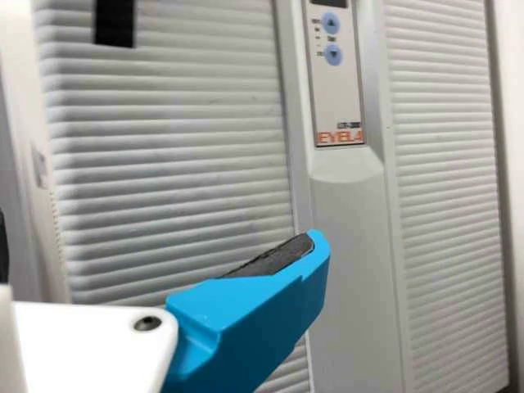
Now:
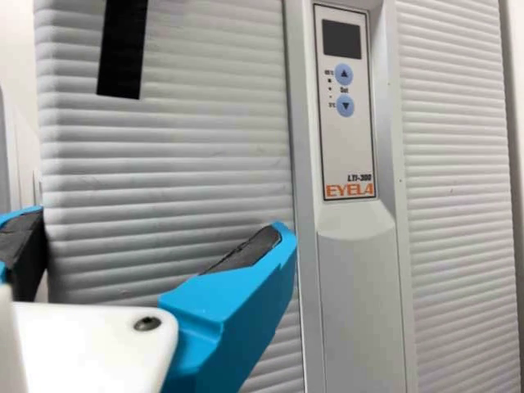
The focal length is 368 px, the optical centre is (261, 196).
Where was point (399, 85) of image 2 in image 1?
[384, 34]
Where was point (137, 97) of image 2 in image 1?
[132, 46]
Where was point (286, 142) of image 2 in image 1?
[277, 90]
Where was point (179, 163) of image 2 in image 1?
[176, 110]
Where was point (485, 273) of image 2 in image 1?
[470, 215]
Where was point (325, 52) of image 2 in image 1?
[312, 1]
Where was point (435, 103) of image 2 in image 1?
[420, 52]
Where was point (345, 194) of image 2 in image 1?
[336, 141]
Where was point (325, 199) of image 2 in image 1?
[317, 146]
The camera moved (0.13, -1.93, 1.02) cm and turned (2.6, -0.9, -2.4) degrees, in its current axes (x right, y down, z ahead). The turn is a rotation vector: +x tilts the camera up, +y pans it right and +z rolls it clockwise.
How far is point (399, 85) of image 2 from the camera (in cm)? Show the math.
Same point in image 1: (384, 34)
Lens distortion: small
Corrected for the turn = (384, 34) rotated by (-2.6, 0.9, 2.4) degrees = (394, 58)
Disparity in y = 58 − 85 = -27 px
Pixels from centre = 58 − 196 = -138 px
Depth = (focal length × move down − pixels from centre × move ahead) / disparity = (368 × (-1.93) − (-138) × 1.02) / (-27) = (-710.24 − (-140.76)) / (-27) = -569.48 / (-27) = 21.1 cm
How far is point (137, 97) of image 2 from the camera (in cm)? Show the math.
Same point in image 1: (132, 46)
Lens distortion: small
Corrected for the turn = (132, 46) rotated by (-2.6, 0.9, 2.4) degrees = (147, 61)
Disparity in y = 61 − 97 = -36 px
Pixels from centre = 61 − 196 = -135 px
Depth = (focal length × move down − pixels from centre × move ahead) / disparity = (368 × (-1.93) − (-135) × 1.02) / (-36) = (-710.24 − (-137.7)) / (-36) = -572.54 / (-36) = 15.9 cm
